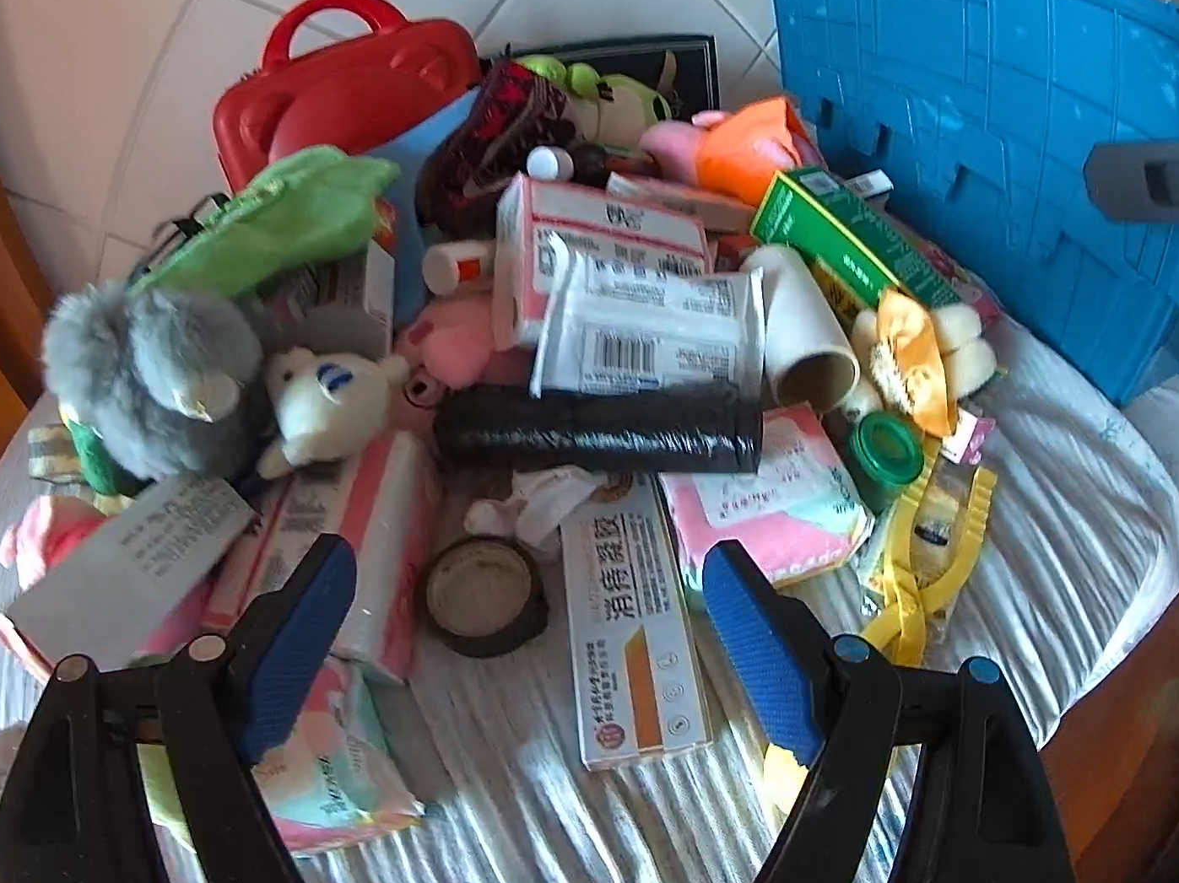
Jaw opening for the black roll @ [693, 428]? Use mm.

About 32 millimeters.

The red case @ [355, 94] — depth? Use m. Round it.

It's about 0.41 meters away.

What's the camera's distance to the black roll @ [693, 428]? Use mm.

Depth: 193 millimeters.

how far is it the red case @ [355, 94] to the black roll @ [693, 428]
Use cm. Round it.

The distance is about 44 centimeters.

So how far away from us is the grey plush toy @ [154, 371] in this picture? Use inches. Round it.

6 inches or so.

